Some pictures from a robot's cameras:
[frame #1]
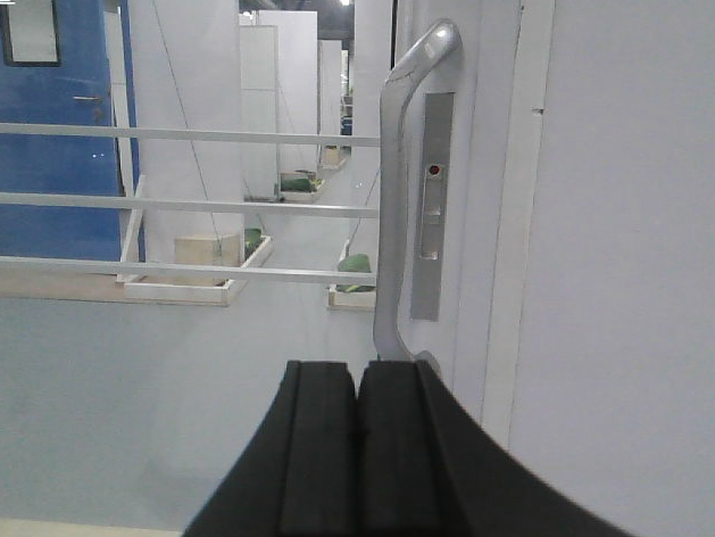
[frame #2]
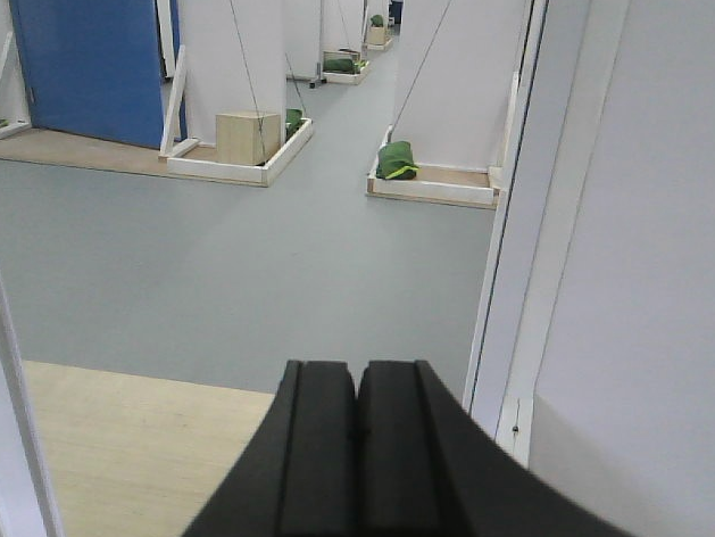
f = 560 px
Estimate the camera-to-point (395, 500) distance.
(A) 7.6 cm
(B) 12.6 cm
(A)
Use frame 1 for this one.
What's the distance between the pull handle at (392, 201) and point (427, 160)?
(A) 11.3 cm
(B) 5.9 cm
(B)
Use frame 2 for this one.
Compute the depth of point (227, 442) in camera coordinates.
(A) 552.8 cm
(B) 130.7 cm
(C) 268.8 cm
(B)
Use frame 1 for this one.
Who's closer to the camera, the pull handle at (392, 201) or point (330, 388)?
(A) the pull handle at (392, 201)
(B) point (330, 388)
(B)
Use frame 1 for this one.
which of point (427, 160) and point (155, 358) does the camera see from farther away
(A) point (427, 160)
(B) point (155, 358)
(B)
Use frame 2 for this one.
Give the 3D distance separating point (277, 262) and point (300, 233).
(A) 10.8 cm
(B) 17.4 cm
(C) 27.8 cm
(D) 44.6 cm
(C)
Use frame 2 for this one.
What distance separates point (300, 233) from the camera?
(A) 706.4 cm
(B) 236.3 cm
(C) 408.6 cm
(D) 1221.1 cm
(B)
